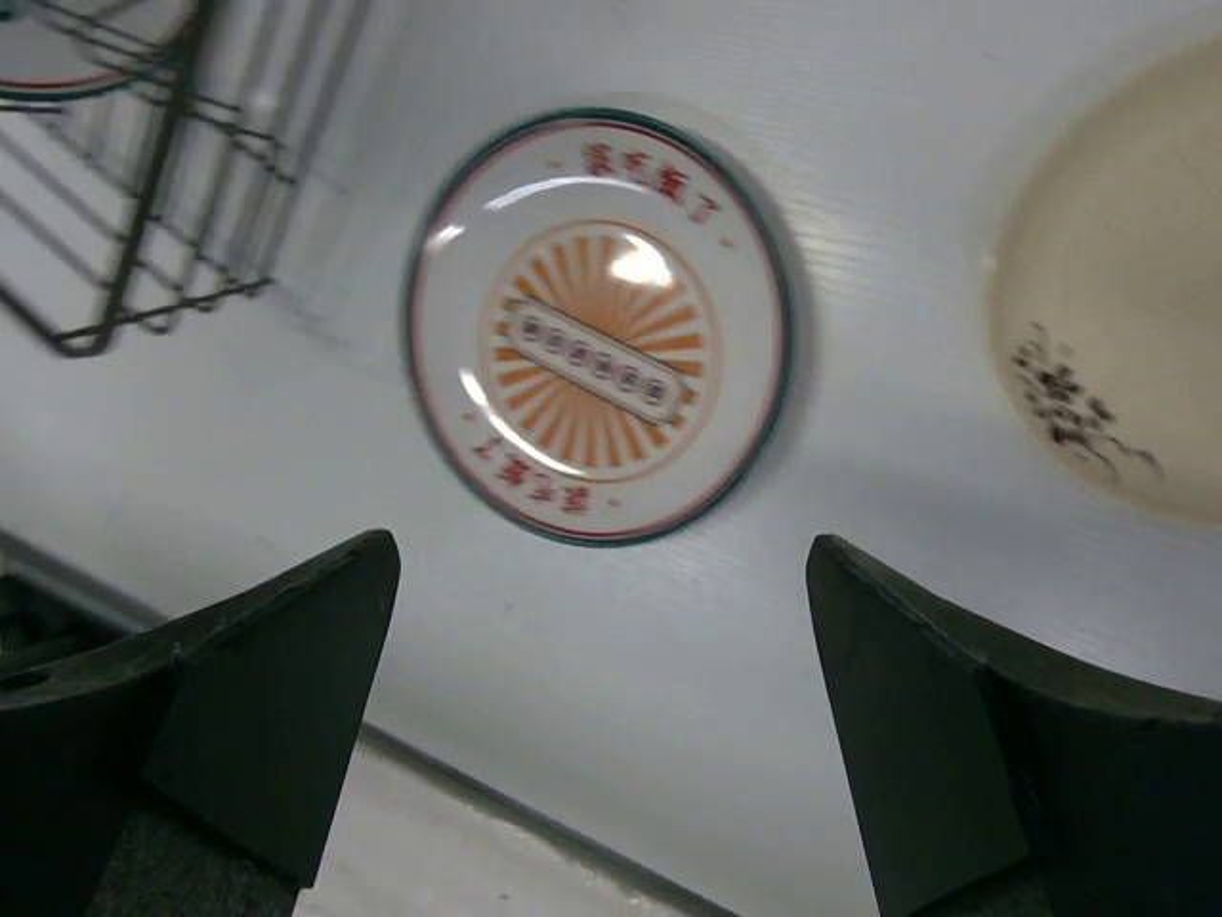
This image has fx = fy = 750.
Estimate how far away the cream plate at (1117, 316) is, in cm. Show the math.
Real size ≈ 12.5 cm
Opposite edges: (1103, 98), (1103, 490)
Apparent size = 490 - 98 = 392 px
Depth = focal length · real size / apparent size = 750 · 12.5 / 392 = 23.9 cm
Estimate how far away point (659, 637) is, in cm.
34.3
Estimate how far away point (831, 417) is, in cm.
29.3
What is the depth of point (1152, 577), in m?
0.260
